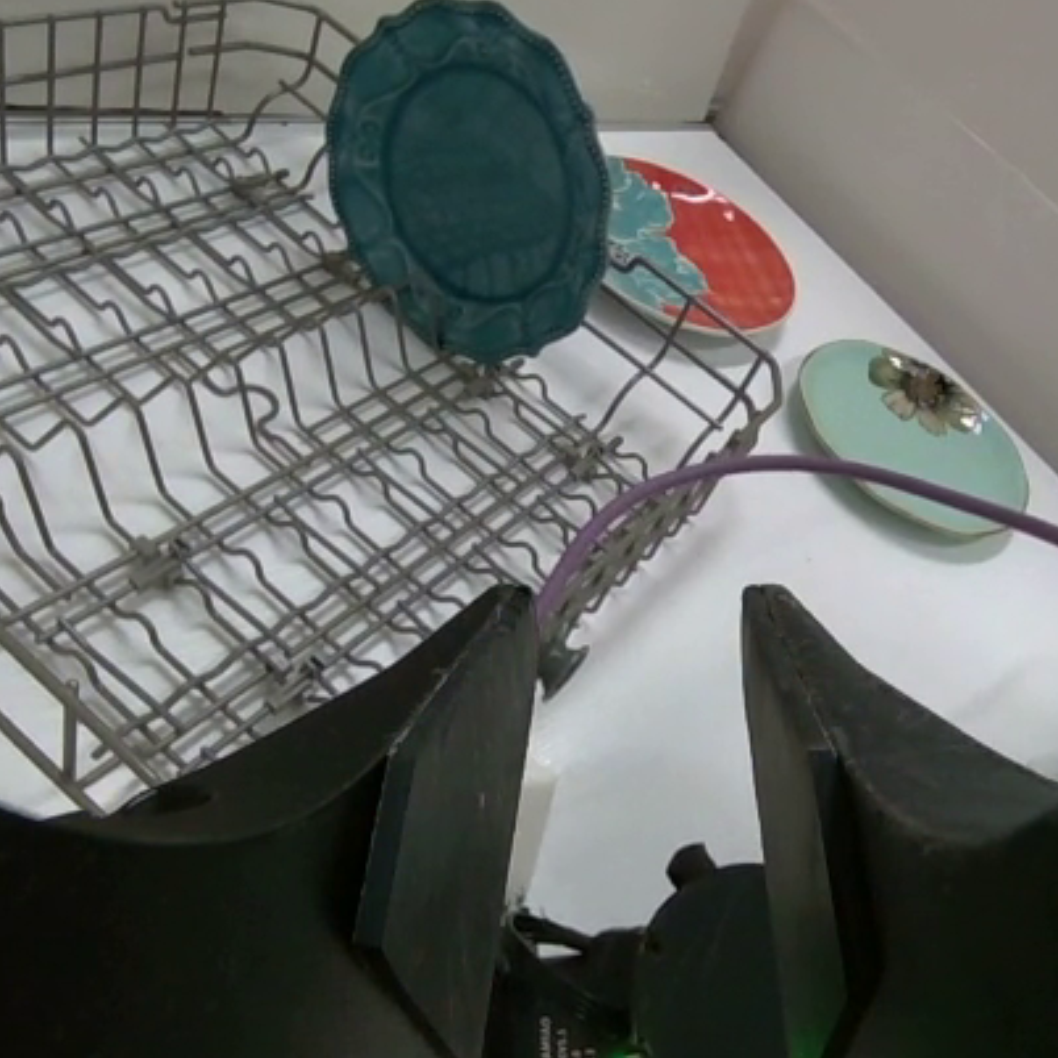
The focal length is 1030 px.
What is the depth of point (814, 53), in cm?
99.3
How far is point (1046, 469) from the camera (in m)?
0.883
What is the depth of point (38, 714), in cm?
40.6
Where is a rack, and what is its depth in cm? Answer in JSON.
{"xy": [153, 475], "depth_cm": 49.5}
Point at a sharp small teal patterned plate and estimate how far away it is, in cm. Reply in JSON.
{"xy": [464, 151], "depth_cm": 59.7}
